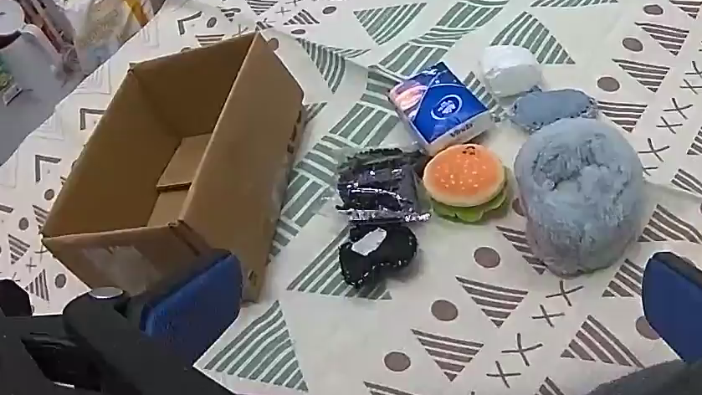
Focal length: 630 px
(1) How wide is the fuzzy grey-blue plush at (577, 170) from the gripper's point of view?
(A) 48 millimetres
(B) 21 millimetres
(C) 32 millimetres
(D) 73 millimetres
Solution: D
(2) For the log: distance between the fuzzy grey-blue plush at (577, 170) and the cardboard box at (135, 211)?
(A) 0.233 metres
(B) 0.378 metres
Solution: B
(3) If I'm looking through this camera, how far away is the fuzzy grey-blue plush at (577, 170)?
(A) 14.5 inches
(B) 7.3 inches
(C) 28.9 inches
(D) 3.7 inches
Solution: A
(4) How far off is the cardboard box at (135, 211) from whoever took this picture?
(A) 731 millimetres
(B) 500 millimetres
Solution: B
